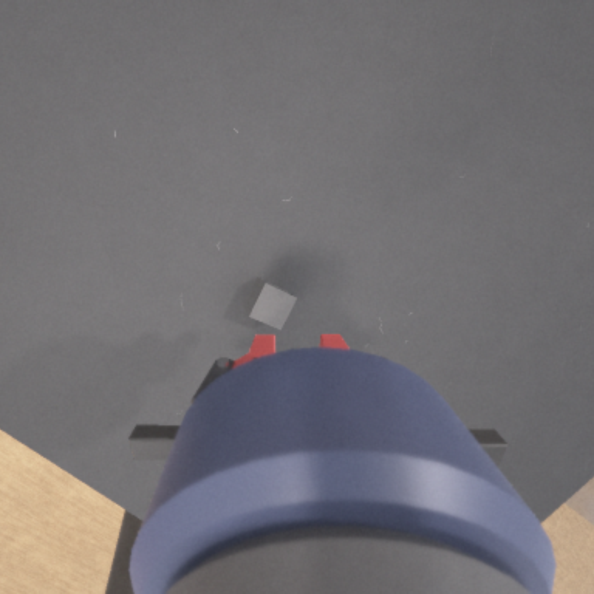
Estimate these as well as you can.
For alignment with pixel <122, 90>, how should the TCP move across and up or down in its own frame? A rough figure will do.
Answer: 109 millimeters left and 126 millimeters up in the gripper's own frame.
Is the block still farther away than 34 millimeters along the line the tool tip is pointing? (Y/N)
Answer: Y.
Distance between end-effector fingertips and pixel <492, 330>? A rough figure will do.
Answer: Pixel <492, 330> is 283 millimeters away.
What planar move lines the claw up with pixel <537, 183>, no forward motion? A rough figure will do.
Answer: The move is 238 millimeters right and 71 millimeters up.
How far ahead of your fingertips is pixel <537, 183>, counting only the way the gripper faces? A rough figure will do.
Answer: Around 184 millimeters to go.
